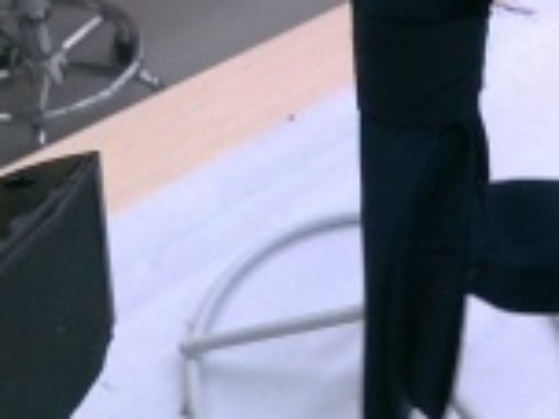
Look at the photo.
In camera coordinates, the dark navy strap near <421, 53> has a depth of 4.1 inches.
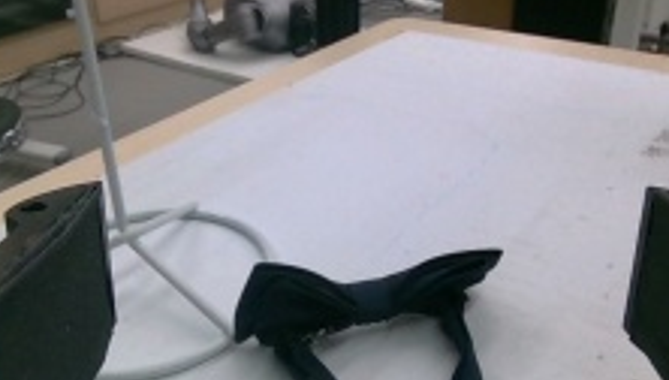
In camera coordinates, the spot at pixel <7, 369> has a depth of 2.6 inches.
